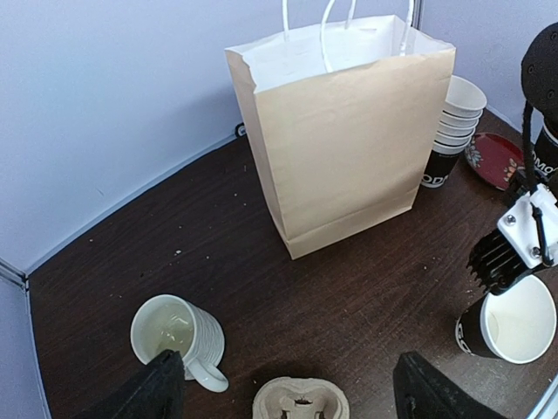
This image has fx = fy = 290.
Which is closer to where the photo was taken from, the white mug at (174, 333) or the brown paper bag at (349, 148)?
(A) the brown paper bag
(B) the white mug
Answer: A
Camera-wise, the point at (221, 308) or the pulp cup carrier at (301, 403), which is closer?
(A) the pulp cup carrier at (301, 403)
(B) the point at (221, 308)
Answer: A
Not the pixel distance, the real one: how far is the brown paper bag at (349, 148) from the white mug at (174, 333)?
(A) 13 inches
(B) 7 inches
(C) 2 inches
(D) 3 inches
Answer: A
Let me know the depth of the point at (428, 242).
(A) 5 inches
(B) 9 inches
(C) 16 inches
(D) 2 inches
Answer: C
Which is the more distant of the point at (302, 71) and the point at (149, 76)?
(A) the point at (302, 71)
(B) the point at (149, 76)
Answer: B
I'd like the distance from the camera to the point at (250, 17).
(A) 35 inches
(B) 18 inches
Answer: B
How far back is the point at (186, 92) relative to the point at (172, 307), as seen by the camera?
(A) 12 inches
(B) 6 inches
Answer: B
